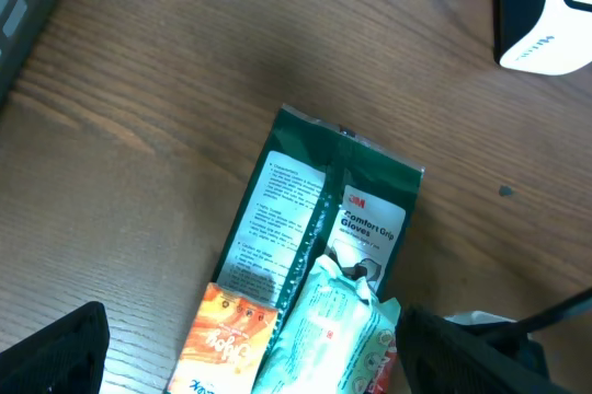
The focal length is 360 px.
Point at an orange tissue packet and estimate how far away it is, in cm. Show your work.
Position in the image: (229, 335)
Opposite edges: (187, 336), (258, 364)
Size in the image = sqrt((258 - 187)^2 + (364 - 336)^2) = 76 px
Actual size ≈ 5.0 cm
Distance from the camera = focal length * actual size / size in the image = 360 * 5.0 / 76 = 23.7 cm
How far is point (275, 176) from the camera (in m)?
0.288
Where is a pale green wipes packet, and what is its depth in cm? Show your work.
Position in the image: (325, 360)
Opposite edges: (286, 322), (378, 367)
Size in the image = sqrt((378 - 286)^2 + (367 - 322)^2) = 102 px
Actual size ≈ 7.3 cm
Distance from the camera = focal length * actual size / size in the image = 360 * 7.3 / 102 = 25.8 cm
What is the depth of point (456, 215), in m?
0.321
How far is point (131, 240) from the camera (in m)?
0.269
